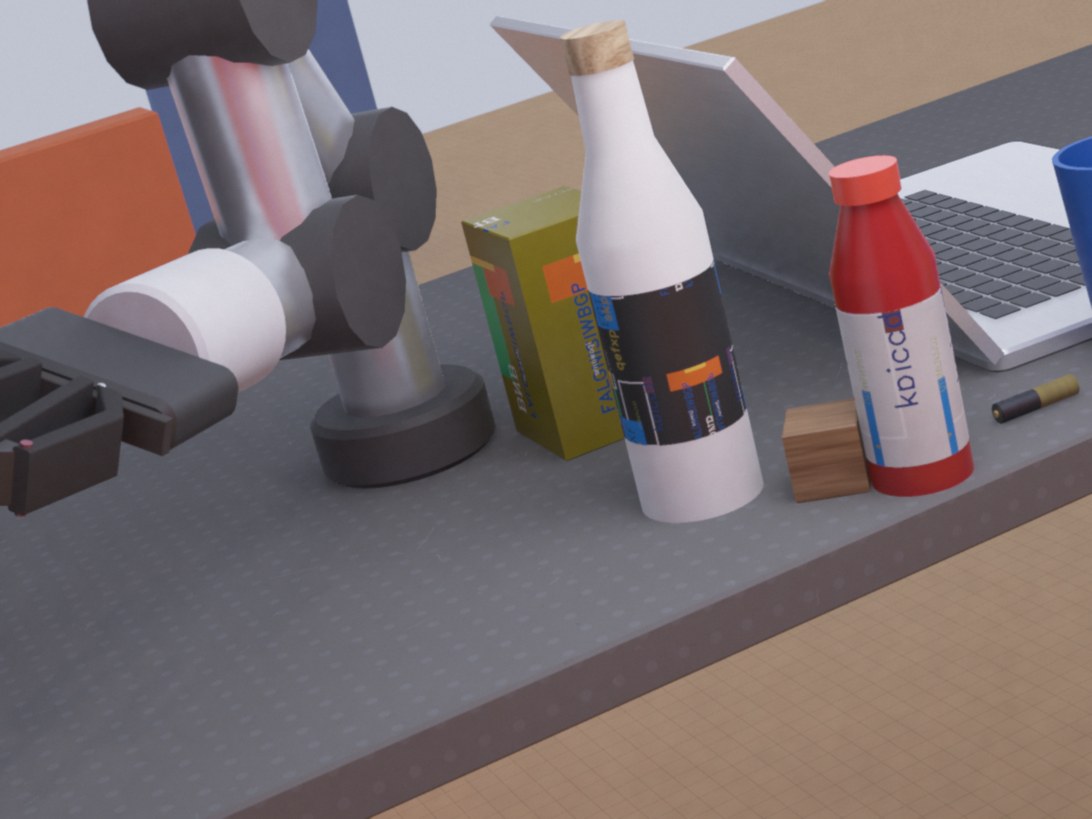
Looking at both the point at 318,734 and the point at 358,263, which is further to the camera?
the point at 358,263

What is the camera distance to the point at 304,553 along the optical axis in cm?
102.4

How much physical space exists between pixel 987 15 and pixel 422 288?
4185 millimetres

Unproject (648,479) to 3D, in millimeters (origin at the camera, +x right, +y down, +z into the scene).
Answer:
(48, 33, 945)

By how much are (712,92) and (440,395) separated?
9.26 inches

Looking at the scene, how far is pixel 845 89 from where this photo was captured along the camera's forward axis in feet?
16.089

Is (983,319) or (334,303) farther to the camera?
(983,319)

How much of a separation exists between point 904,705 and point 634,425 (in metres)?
1.223

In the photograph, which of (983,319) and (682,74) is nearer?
(682,74)

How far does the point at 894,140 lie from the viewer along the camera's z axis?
152.9 centimetres

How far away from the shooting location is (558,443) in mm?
1057

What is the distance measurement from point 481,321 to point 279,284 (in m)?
0.404

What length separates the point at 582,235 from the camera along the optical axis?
913 mm

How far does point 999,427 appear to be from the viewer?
958 mm

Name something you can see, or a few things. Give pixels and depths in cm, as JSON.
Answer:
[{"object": "block", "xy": [825, 451], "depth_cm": 91.9}, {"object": "battery", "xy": [1035, 399], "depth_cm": 96.0}]

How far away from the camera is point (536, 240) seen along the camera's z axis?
1.021m

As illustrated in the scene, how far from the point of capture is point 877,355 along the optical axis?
88.6 centimetres

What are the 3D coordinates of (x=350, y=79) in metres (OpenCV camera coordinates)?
(-0.438, -0.740, 4.483)
